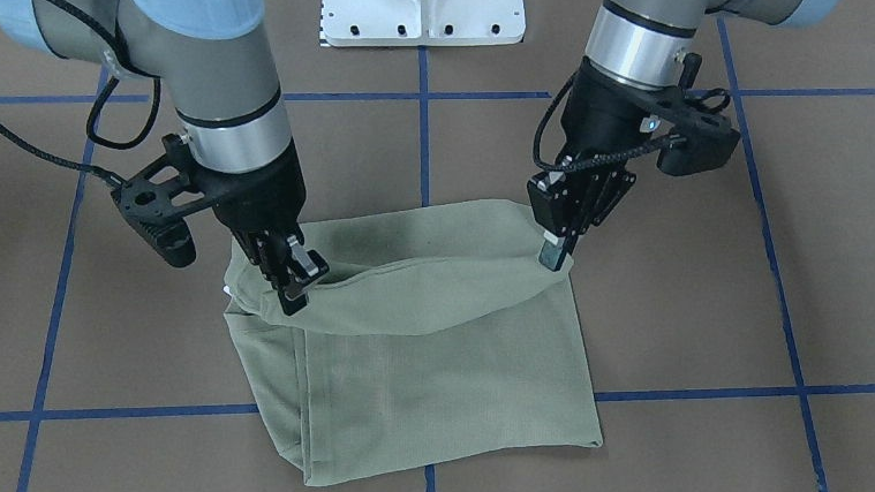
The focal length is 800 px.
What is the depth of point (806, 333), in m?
0.89
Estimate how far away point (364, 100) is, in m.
0.99
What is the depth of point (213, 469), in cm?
79.5
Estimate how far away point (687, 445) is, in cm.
82.8
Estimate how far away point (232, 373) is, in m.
0.84
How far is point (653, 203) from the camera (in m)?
0.95
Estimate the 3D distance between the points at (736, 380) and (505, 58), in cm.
49.7
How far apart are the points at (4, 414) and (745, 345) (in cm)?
78.3
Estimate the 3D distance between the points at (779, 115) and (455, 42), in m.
0.42
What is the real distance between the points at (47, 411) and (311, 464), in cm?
27.9
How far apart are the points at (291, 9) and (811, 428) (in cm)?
81.8
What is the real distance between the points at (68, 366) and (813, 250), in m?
0.83
